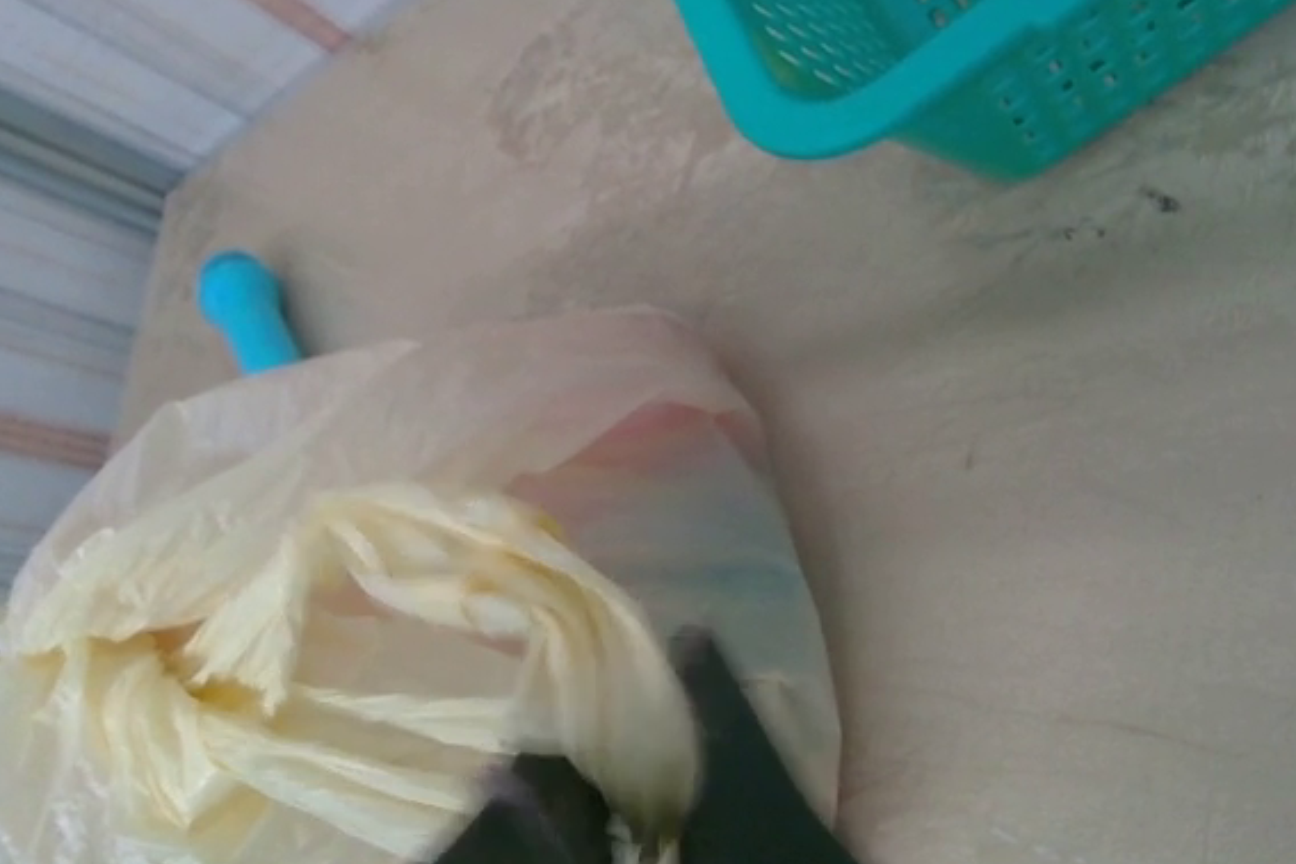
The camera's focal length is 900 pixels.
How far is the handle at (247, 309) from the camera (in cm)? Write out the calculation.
True span ≈ 4.4 cm
Edge pixels: (211, 321), (281, 300)
Apparent span = sqrt((281 - 211)^2 + (321 - 300)^2) = 73 px
Distance from the camera = focal length * true span / apparent span = 900 * 4.4 / 73 = 54.2 cm
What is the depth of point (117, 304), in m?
0.824
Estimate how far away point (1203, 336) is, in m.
0.231
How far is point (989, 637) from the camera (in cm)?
24.3
